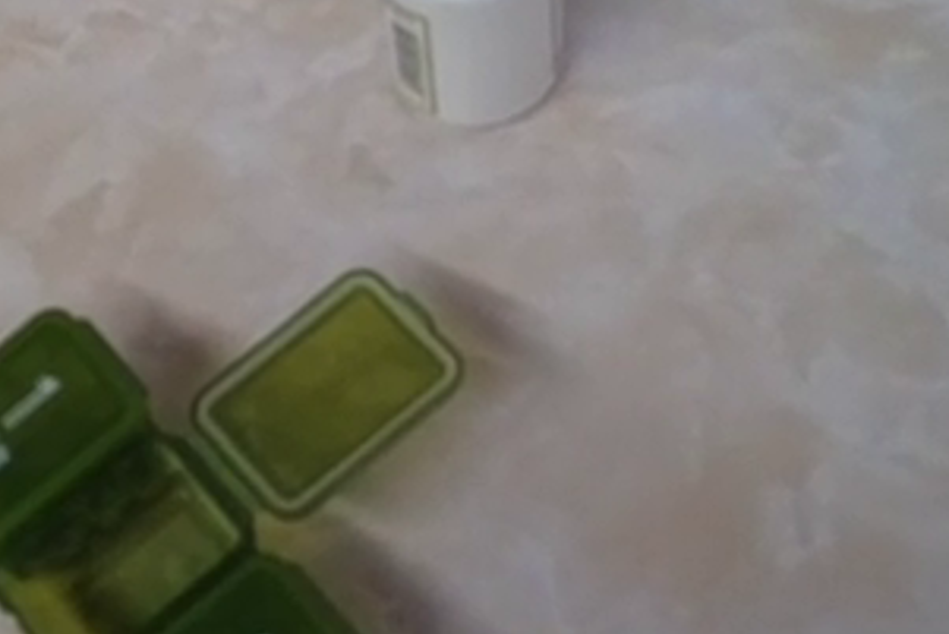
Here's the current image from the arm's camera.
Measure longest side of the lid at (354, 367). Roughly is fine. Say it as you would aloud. Four centimetres.
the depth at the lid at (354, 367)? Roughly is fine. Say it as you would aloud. Twenty-six centimetres.
